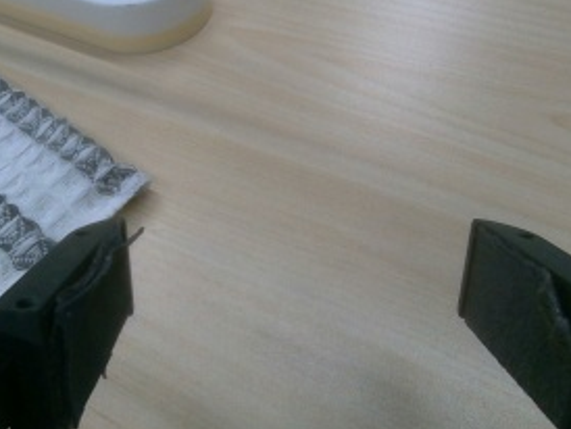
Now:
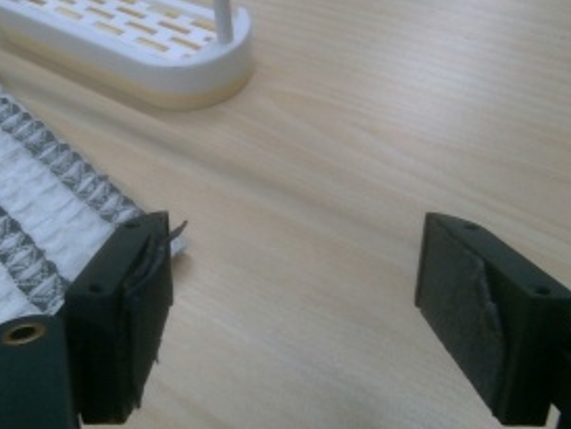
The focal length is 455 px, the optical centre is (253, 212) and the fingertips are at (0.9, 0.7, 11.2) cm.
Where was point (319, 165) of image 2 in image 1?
[283, 97]
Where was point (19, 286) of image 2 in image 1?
out of view
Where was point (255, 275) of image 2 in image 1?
[222, 205]
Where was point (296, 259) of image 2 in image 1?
[264, 187]
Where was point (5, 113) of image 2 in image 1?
out of view
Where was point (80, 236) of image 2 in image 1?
[41, 177]
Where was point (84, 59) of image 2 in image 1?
[34, 7]
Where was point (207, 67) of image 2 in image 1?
[161, 3]
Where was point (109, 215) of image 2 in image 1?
[69, 155]
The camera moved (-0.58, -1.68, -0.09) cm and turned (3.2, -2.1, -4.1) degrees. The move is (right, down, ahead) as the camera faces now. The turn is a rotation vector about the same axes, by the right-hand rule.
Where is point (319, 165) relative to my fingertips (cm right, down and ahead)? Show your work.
Match in image 1: (283, 97)
Lens distortion: small
Corrected for the turn = (283, 97) rotated by (-3.2, 2.1, 4.1) degrees = (306, 126)
Shift in y = 126 - 165 = -39 px
Pixels from centre = 126 - 212 = -86 px
Depth = (focal length * move down - pixels from centre * move ahead) / shift = (455 * (-1.68) - (-86) * (-0.09)) / (-39) = (-764.4 - 7.74) / (-39) = -772.14 / (-39) = 19.8 cm
Right of the camera = (x - centre x) * depth / focal length = (319 - 253) * 19.8 / 455 = 2.9 cm
Down from the camera = (y - centre y) * depth / focal length = (165 - 212) * 19.8 / 455 = -2.0 cm
Offset = (right, down, depth) - fingertips = (2.9, -2.0, 19.8) - (0.9, 0.7, 11.2) = (2.0, -2.7, 8.6) cm
Between the fingers? no
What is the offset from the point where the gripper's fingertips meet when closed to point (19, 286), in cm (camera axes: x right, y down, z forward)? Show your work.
Match in image 1: out of view, so can't triangulate
Estimated depth ~ 15.6 cm
Right of the camera = (x - centre x) * depth / focal length = (19 - 253) * 15.6 / 455 = -8.0 cm
Down from the camera = (y - centre y) * depth / focal length = (286 - 212) * 15.6 / 455 = 2.5 cm
Offset = (right, down, depth) - fingertips = (-8.0, 2.5, 15.6) - (0.9, 0.7, 11.2) = (-8.9, 1.8, 4.4) cm
Between the fingers? no
